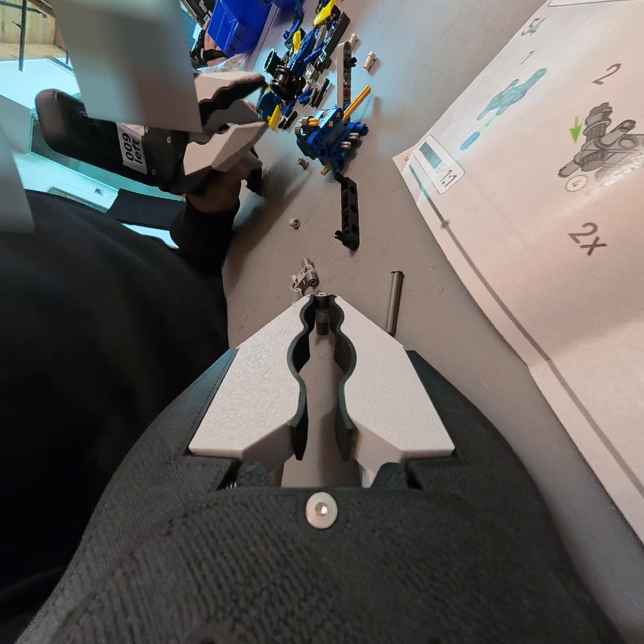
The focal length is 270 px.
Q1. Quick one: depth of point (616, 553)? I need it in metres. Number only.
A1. 0.063

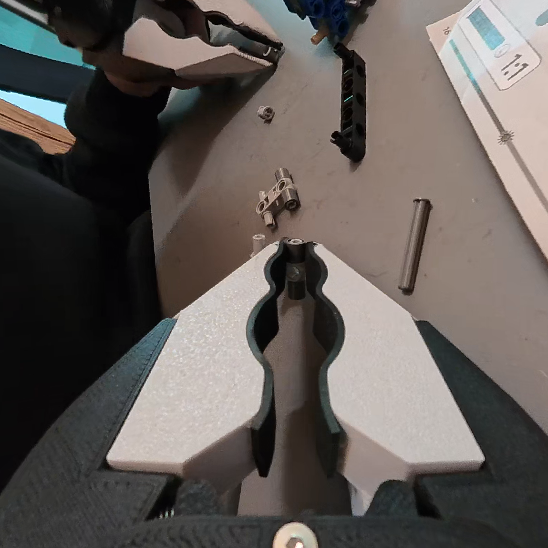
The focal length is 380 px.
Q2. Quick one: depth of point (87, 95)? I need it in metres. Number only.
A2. 0.343

